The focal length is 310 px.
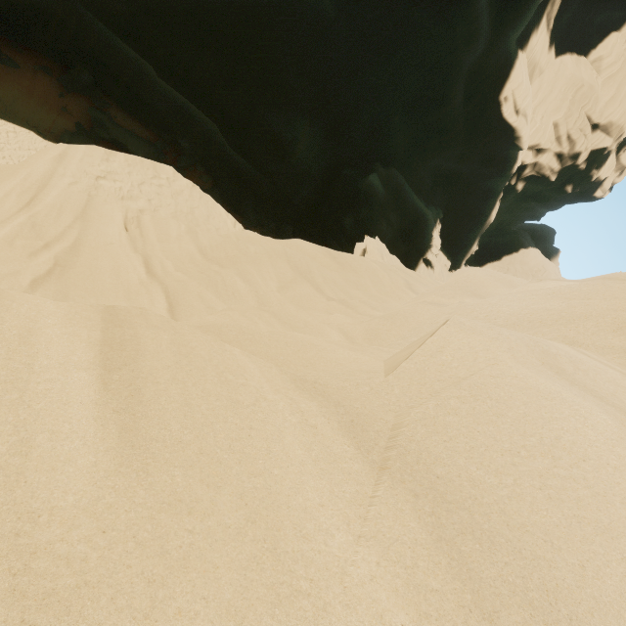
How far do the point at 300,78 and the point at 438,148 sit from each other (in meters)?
18.4

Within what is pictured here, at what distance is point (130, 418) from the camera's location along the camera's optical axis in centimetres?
197

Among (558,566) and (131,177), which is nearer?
(558,566)

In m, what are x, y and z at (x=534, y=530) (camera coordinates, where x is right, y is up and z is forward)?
(1.17, -1.15, 1.66)

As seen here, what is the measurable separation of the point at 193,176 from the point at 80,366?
90.5ft

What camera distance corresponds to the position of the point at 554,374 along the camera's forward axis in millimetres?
2592

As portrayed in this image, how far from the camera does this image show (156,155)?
24.0 meters

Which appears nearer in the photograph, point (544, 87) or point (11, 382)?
point (11, 382)

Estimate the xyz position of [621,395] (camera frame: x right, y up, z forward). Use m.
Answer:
(2.53, -0.68, 2.57)

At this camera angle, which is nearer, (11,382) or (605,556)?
(605,556)

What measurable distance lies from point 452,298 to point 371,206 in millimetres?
26132

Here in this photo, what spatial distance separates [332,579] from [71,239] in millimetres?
9269

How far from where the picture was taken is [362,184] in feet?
94.6

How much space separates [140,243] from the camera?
891cm

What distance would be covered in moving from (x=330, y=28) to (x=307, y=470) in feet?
97.3

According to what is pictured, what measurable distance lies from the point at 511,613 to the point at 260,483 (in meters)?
1.27

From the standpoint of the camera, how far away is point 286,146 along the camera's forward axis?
24.8 meters

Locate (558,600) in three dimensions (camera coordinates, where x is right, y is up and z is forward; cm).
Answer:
(113, -132, 144)

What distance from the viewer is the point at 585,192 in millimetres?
52719

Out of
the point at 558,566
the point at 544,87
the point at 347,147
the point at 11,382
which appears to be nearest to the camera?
the point at 558,566

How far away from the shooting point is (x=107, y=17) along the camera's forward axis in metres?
17.3

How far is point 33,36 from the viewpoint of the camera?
1867 centimetres

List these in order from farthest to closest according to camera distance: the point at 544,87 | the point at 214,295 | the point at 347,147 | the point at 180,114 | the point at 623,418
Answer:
the point at 544,87 > the point at 347,147 > the point at 180,114 > the point at 214,295 > the point at 623,418
